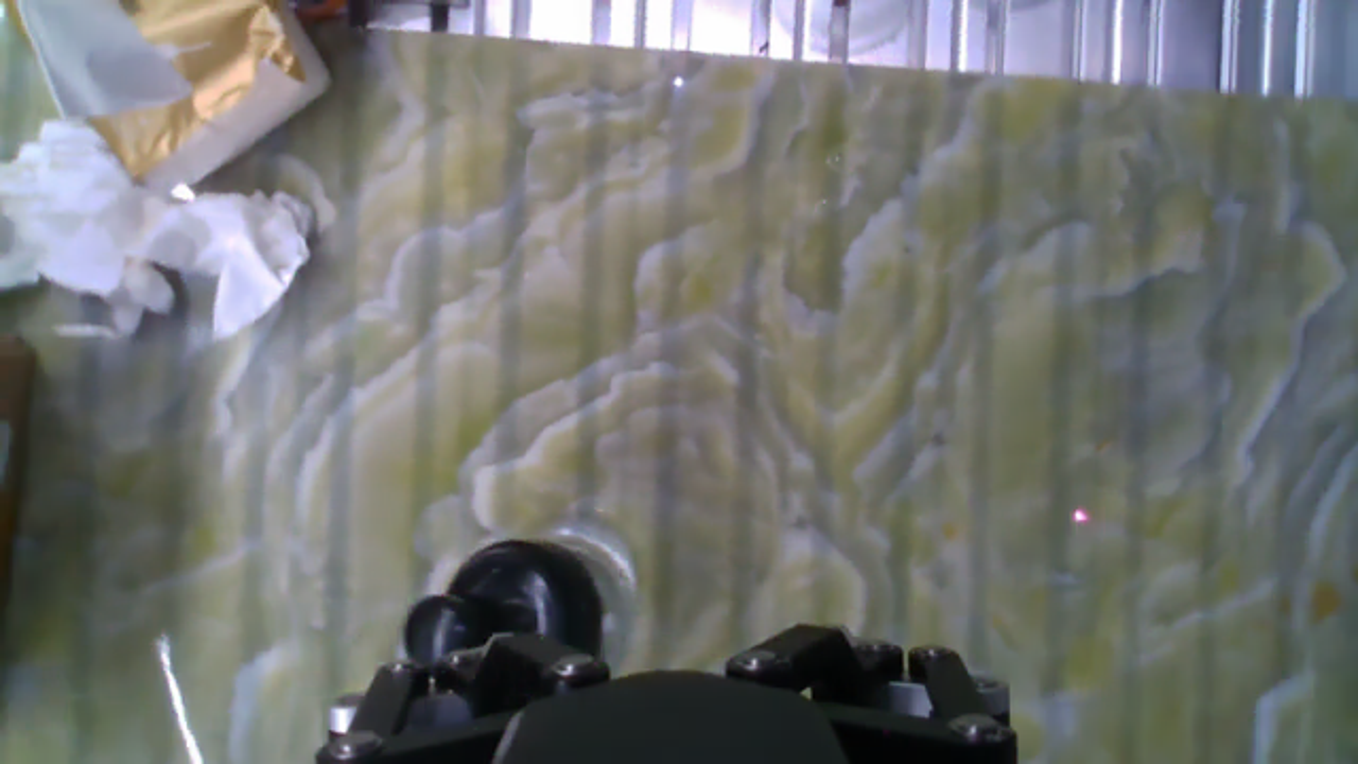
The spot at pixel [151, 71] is 7.1 centimetres above the table.
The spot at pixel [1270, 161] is 0.0 centimetres above the table.
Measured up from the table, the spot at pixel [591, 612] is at 11.6 centimetres.
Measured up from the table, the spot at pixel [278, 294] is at 2.4 centimetres.
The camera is 47.8 centimetres above the table.
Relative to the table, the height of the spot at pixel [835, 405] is 0.0 centimetres.
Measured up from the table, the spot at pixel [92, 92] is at 9.3 centimetres.
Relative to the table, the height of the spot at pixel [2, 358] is 2.5 centimetres.
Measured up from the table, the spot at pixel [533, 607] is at 12.1 centimetres.
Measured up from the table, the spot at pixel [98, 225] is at 2.1 centimetres.
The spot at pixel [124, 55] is 8.0 centimetres above the table.
